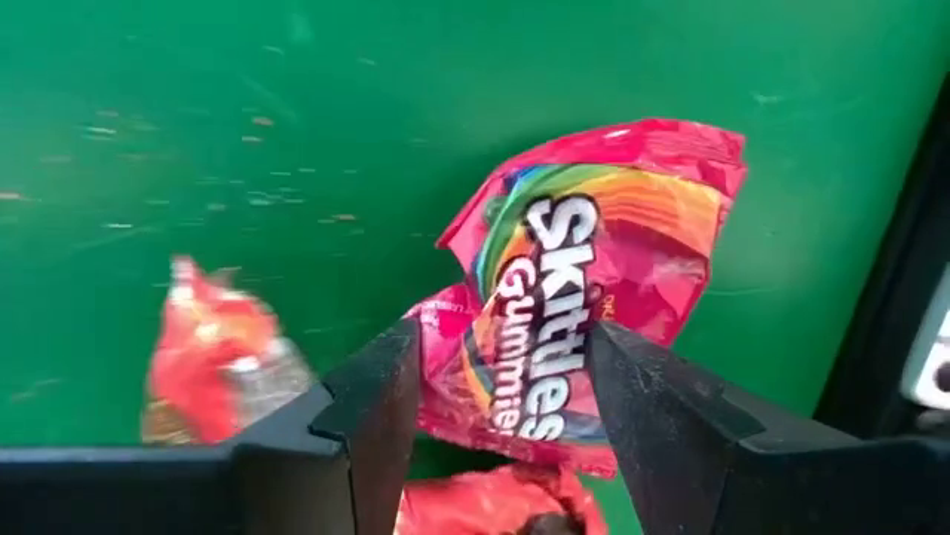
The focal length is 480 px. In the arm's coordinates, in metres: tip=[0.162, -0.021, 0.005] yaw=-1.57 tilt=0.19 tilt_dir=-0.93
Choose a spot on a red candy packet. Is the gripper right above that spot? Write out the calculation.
Red candy packet: pixel (582, 235)
Spot straight below the gripper: (521, 347)
Offset right in the image ≈ 0.011 m
Offset up in the image ≈ 0.026 m
Image right, in the arm's axes = (cos(yaw), sin(yaw)) = (cos(-1.57), sin(-1.57)) = (0.001, -1.000)
Image up, in the arm's axes = (-sin(yaw), cos(yaw)) = (1.000, 0.001)
Move = offset right × image right + offset up × image up = 0.011 × (0.001, -1.000) + 0.026 × (1.000, 0.001) = (0.026, -0.011) m
New position = tip + move = (0.162, -0.021) + (0.026, -0.011) = (0.188, -0.032) m
Length of the move = √(0.026² + (-0.011)²) = 0.028 m
Lined up (within 0.02 m)? 0.028 ≥ 0.02, so no
